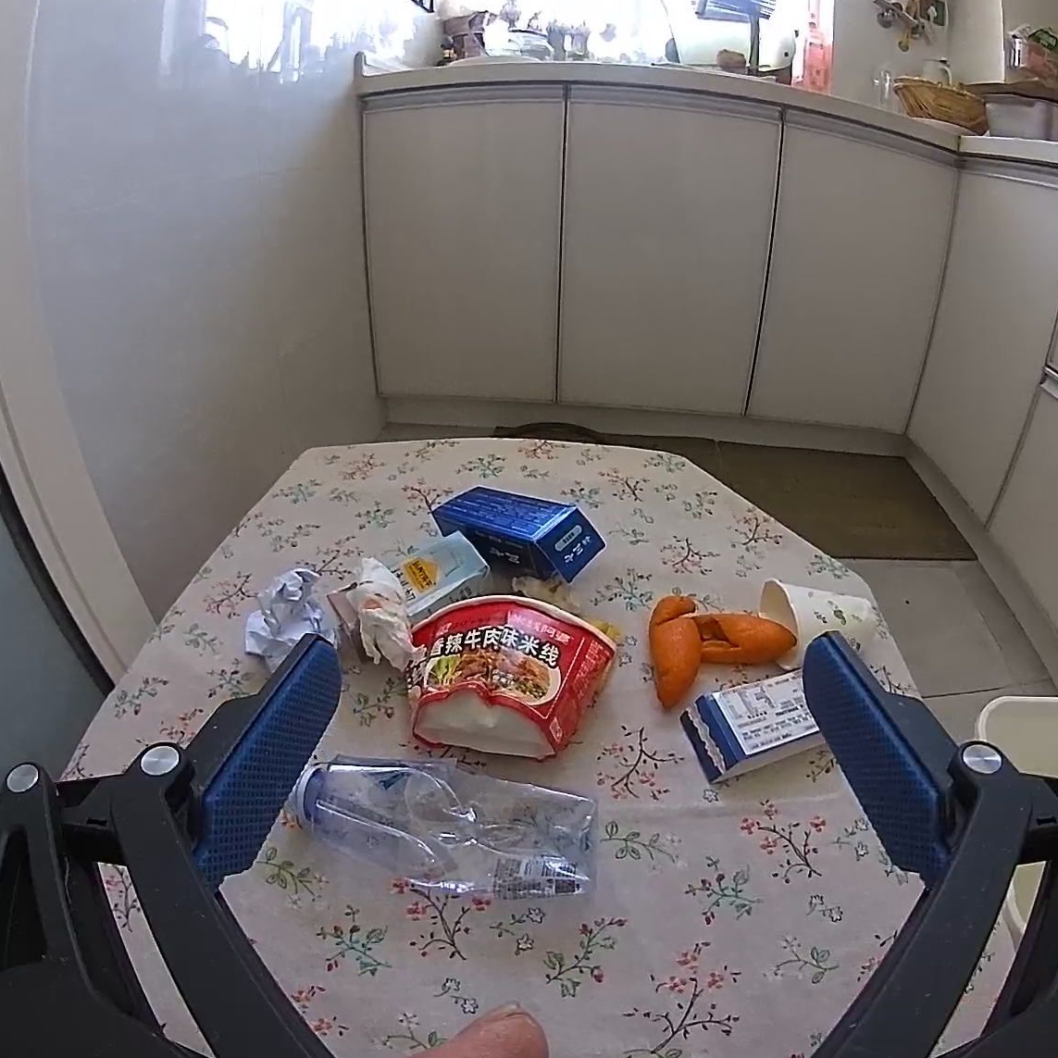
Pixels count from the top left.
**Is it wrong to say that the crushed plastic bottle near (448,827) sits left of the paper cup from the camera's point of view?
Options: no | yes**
no

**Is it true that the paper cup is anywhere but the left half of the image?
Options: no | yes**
yes

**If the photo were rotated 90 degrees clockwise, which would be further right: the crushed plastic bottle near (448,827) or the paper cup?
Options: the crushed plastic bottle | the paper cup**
the paper cup

